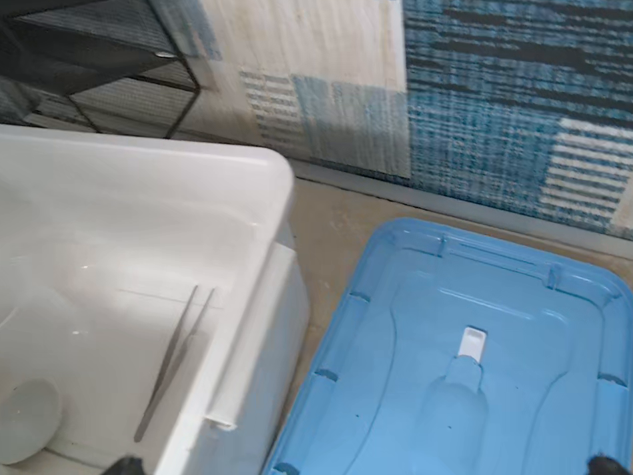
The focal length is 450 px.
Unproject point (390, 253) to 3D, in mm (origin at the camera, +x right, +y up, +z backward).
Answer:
(77, -15, -445)

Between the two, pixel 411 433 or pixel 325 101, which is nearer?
pixel 411 433

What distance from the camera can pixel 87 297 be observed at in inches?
19.70

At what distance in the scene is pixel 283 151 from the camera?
582 millimetres

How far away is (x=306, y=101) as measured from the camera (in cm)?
49.6

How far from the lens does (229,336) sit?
0.25 meters

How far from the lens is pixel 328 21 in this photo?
0.41 metres

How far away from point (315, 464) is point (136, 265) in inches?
10.47

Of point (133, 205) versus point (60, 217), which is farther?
point (60, 217)

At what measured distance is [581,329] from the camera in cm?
36.2

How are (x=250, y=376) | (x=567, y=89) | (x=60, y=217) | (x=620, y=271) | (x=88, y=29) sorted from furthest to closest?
(x=88, y=29) → (x=60, y=217) → (x=620, y=271) → (x=567, y=89) → (x=250, y=376)

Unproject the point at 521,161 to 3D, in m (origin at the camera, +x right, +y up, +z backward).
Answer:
(0.201, 0.069, -0.417)

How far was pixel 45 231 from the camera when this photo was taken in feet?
1.55

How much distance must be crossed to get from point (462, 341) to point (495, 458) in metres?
0.09

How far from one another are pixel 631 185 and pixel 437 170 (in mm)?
185

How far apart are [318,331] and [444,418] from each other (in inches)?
5.28

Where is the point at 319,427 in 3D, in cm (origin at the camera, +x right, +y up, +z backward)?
(0.6, -14.6, -37.4)

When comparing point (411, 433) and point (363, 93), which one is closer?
point (411, 433)

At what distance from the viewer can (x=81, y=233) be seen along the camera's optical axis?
475mm

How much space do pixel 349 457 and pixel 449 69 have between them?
1.030ft

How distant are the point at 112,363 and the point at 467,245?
1.162 feet

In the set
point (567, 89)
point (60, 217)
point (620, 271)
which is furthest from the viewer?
point (60, 217)

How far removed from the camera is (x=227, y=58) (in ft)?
1.66
